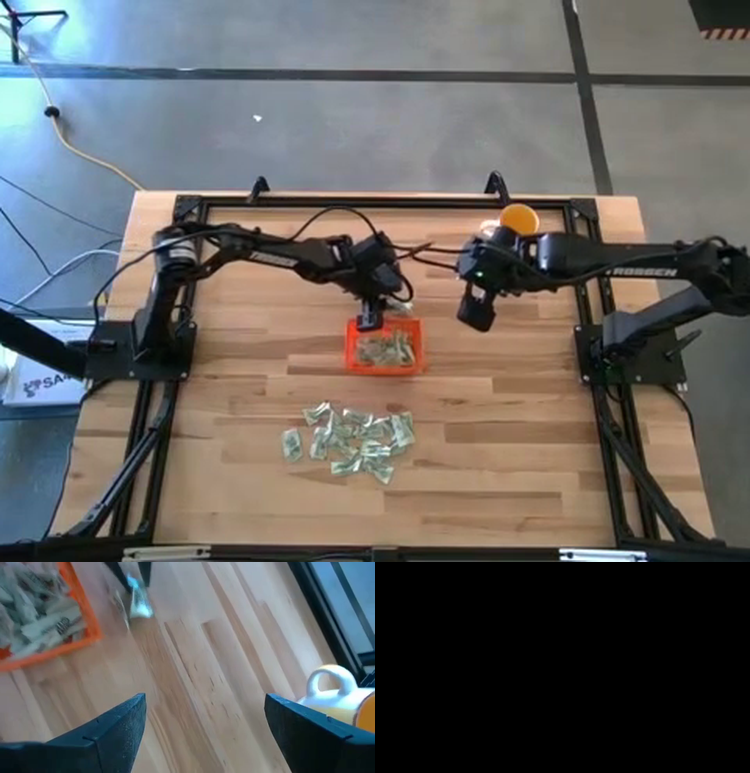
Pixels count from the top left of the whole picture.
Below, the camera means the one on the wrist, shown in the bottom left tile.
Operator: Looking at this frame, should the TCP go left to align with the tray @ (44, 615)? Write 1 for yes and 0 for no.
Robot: 1
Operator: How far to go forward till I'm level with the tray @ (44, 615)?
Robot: 131 mm.
